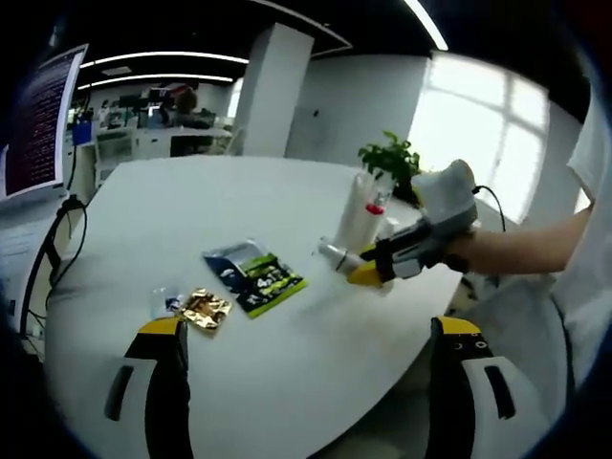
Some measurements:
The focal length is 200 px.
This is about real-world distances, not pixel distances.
The Euclidean distance from the spot at pixel (419, 146) to the spot at pixel (410, 265) measures 260.9 centimeters.
The Euclidean distance from the spot at pixel (360, 360) to the spot at pixel (167, 144) measures 245.7 centimeters.
The Euclidean distance from the spot at pixel (348, 278) to the spot at pixel (432, 138) measures 260.8 centimeters.
The distance between the camera and the spot at pixel (410, 265) comes out to 20.4 centimeters.
Of the spot at pixel (432, 138) and the spot at pixel (348, 278), the one sitting further away is the spot at pixel (432, 138).
Of the two, the spot at pixel (371, 232) and the spot at pixel (360, 360), the one nearest the camera is the spot at pixel (360, 360).
In camera coordinates, the spot at pixel (419, 146) has a depth of 218.9 centimeters.
The depth at the spot at pixel (167, 144) is 169.3 centimeters.
